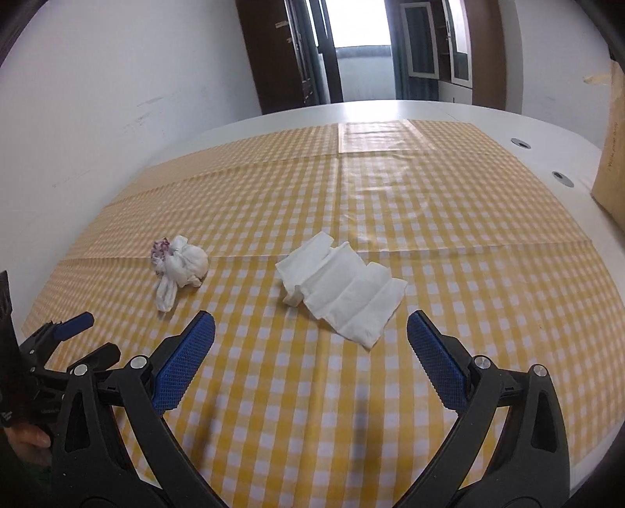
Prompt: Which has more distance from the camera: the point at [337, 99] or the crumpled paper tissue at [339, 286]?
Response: point at [337, 99]

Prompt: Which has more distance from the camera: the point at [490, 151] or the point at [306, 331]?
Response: point at [490, 151]

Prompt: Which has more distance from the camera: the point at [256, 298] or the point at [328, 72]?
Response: point at [328, 72]

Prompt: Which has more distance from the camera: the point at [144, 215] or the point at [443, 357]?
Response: point at [144, 215]

